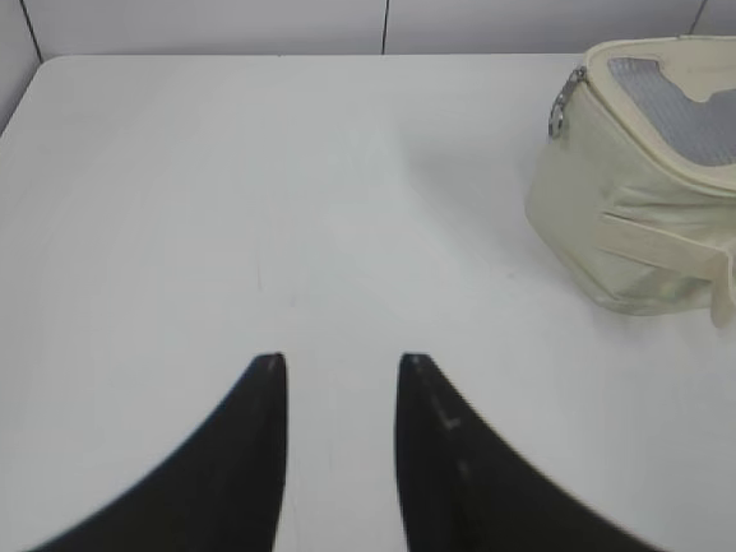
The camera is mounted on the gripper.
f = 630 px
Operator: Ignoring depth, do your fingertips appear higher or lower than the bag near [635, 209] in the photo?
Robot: Lower.
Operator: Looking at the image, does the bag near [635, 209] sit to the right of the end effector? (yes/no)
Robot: Yes
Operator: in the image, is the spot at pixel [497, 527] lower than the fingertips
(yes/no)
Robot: Yes.
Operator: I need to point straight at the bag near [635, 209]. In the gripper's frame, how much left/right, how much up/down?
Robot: 19.0 centimeters right, 5.8 centimeters down.
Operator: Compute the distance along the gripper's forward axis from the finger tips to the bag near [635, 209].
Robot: 27.9 centimeters.
